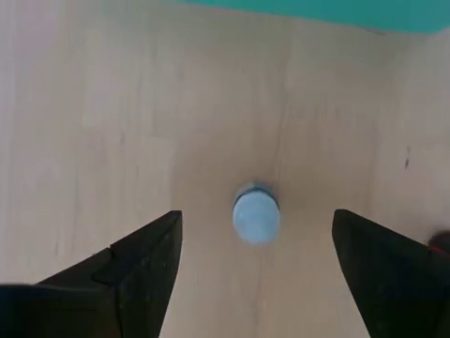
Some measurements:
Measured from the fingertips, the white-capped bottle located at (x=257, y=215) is 0.004 metres away.
